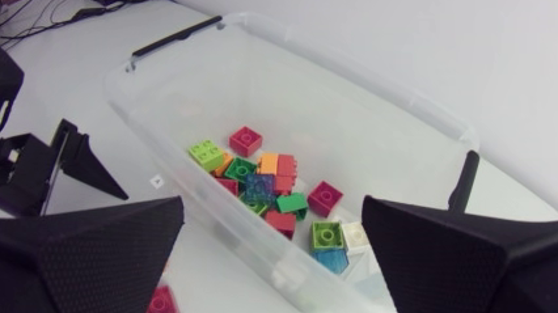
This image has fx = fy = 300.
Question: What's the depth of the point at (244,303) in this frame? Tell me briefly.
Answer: The point at (244,303) is at a depth of 11.0 in.

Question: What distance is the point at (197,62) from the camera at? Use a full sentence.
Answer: The point at (197,62) lies at roughly 11.5 in from the camera.

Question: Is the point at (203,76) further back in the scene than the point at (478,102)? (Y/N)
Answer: N.

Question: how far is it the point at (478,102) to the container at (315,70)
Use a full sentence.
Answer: Measured point to point, the point at (478,102) and the container at (315,70) are 12.5 in apart.

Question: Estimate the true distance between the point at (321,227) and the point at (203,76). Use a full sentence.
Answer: A straight line from the point at (321,227) to the point at (203,76) would be 8.3 in long.

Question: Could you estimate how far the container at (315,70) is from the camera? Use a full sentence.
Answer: Looking through the camera, the container at (315,70) is about 11.3 in away.

